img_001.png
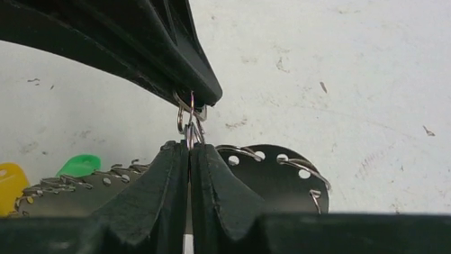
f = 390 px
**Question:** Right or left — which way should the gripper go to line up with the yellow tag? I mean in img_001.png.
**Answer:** left

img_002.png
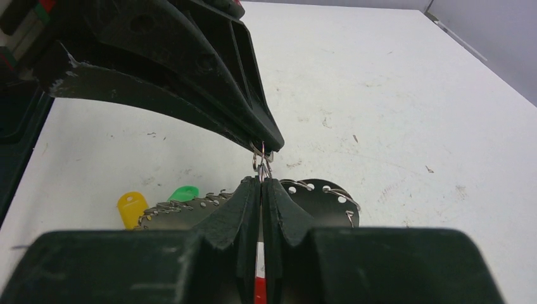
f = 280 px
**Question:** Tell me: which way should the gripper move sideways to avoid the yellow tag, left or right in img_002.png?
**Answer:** right

